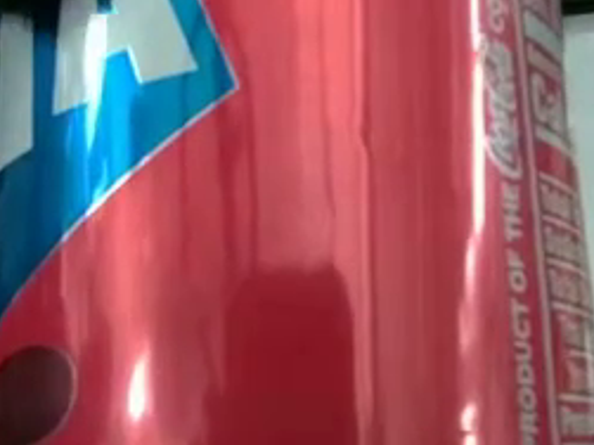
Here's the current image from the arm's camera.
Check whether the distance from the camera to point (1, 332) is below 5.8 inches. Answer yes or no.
Yes
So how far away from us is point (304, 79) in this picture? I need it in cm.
6.8 centimetres
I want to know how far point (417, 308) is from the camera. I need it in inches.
2.5 inches
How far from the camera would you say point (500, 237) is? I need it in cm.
7.0 centimetres
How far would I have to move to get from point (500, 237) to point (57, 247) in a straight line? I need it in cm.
3.9 centimetres
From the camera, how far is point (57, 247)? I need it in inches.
2.6 inches
